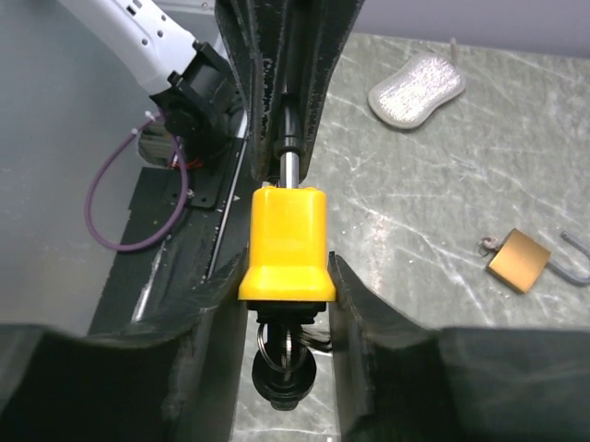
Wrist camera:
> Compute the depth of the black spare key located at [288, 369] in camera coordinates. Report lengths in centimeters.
11.3
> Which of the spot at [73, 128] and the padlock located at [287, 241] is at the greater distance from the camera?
spot at [73, 128]
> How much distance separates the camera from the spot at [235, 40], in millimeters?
146
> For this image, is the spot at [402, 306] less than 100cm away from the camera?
yes
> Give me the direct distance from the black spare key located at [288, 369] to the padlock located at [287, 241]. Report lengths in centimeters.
4.1
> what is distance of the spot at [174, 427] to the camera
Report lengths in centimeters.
6.9
